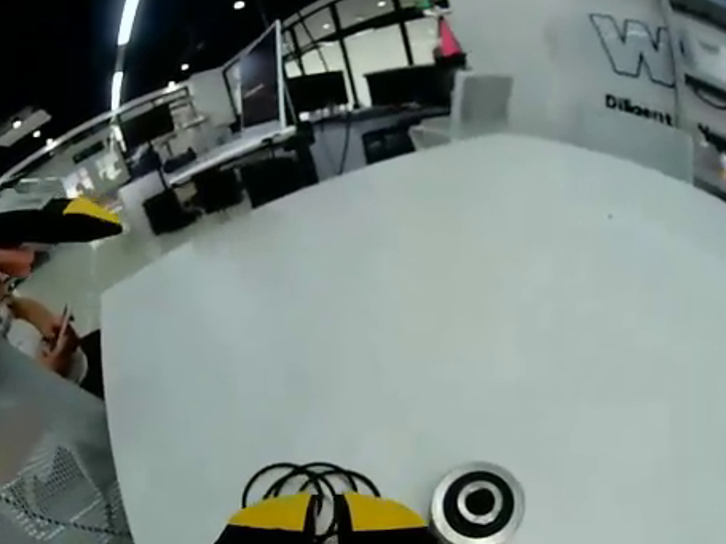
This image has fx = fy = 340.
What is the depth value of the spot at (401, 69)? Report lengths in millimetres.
2980

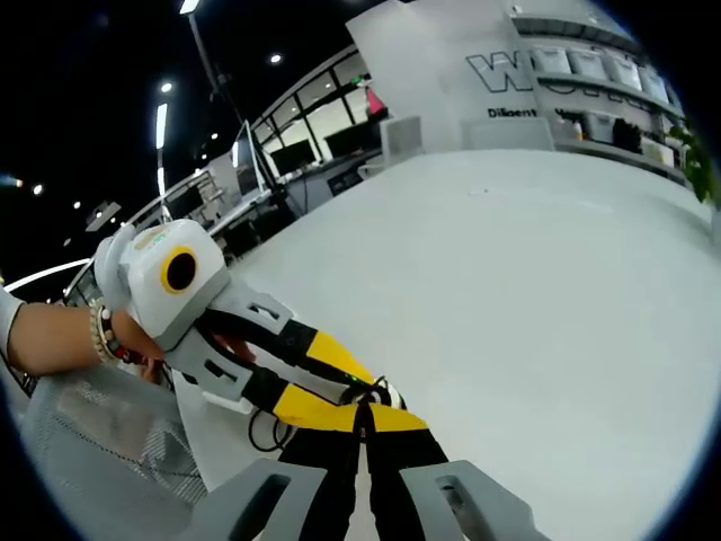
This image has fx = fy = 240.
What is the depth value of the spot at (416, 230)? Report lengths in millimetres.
346

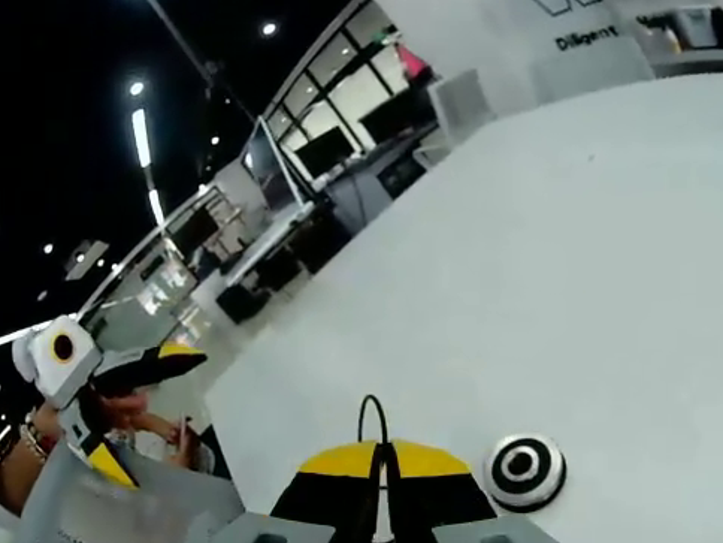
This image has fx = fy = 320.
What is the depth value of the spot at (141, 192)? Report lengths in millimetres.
3862

